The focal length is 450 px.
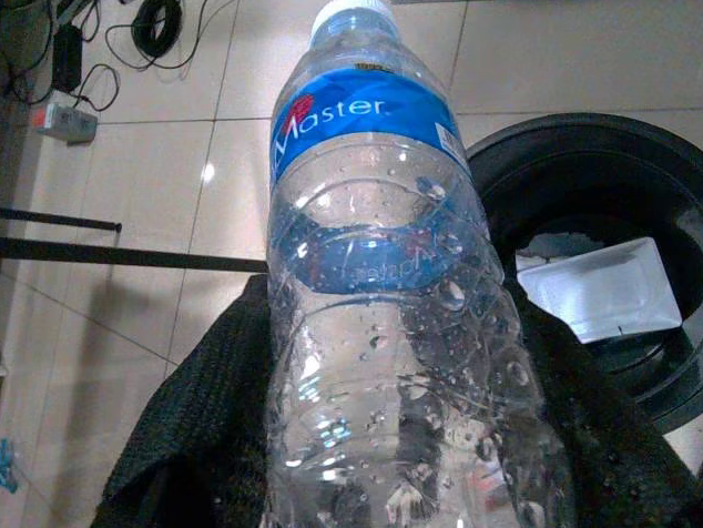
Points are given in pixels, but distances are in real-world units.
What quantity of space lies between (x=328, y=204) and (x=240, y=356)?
33mm

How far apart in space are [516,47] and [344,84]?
625 millimetres

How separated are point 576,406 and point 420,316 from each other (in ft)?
0.084

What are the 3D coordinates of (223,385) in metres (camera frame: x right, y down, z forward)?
(-0.018, 0.017, 0.064)

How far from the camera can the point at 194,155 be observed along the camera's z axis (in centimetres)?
98.5

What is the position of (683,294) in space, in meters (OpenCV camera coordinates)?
(0.331, 0.030, 0.445)

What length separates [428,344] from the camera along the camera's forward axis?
69 mm

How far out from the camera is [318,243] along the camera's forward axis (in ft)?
0.267

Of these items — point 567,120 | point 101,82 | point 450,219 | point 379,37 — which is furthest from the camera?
point 101,82

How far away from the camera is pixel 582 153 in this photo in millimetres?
363

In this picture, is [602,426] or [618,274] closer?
[602,426]

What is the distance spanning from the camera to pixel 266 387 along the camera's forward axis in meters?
0.070

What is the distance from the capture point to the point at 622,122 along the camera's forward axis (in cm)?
30.2

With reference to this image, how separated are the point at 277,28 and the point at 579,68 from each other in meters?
0.573

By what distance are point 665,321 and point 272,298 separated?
0.498 m

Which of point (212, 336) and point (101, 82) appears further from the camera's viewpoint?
point (101, 82)

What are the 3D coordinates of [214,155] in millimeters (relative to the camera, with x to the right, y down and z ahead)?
(-291, -229, 949)

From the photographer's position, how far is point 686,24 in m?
0.522

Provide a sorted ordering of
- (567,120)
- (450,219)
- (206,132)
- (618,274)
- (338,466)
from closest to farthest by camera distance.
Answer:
(338,466) → (450,219) → (567,120) → (618,274) → (206,132)

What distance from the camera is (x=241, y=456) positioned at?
0.063 metres

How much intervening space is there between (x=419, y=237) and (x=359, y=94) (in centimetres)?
4.0

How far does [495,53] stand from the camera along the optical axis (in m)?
0.636

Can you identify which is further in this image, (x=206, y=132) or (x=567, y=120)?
(x=206, y=132)
